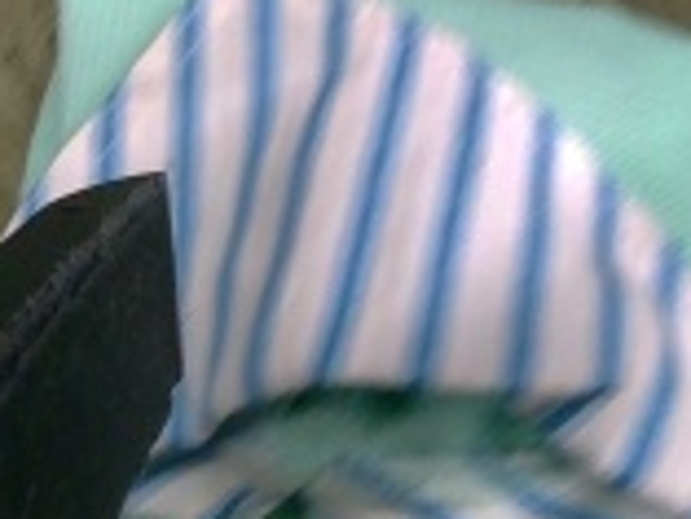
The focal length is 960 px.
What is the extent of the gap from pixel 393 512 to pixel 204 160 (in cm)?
6.7

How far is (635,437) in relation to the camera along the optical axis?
0.156 metres

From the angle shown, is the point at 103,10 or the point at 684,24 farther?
the point at 684,24

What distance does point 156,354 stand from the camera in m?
0.098

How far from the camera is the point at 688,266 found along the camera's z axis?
0.544 feet

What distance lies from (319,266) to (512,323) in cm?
3.3

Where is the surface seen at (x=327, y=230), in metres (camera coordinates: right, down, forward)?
(-0.002, -0.005, 0.162)

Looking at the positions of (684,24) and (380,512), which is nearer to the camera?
(380,512)

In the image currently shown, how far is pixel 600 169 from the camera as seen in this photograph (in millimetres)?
162

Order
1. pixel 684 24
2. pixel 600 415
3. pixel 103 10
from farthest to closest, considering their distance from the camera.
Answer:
pixel 684 24 → pixel 103 10 → pixel 600 415

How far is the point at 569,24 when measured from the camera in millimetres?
181

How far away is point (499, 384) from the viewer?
157mm

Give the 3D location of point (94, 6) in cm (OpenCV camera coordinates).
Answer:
(-4.9, -5.0, 19.1)

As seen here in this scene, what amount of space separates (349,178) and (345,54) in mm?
23

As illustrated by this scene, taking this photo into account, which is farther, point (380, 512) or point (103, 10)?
point (103, 10)

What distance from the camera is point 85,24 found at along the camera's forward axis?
19.1cm

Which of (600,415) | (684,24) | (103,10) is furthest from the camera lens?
(684,24)

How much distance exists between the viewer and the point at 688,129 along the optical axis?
17.3 centimetres

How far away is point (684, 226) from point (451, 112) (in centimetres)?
4.9

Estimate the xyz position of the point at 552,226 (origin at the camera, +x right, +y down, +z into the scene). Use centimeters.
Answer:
(3.5, -0.6, 15.8)

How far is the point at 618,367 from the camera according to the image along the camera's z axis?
15.5 cm

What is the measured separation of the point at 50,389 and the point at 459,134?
0.099m

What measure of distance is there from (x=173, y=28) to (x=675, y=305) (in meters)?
0.101
